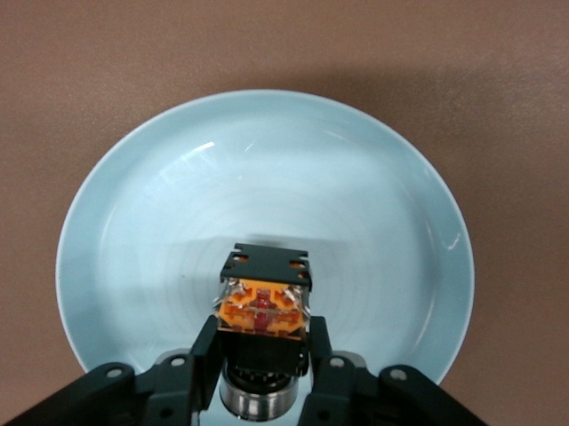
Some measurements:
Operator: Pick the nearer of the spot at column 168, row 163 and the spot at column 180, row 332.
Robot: The spot at column 168, row 163
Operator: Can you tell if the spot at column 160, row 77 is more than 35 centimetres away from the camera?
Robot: No
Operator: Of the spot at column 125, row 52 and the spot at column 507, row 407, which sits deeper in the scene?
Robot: The spot at column 507, row 407
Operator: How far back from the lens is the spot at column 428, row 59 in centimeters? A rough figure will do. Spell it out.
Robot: Fourteen centimetres
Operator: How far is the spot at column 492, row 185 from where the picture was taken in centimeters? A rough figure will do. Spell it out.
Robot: Sixteen centimetres
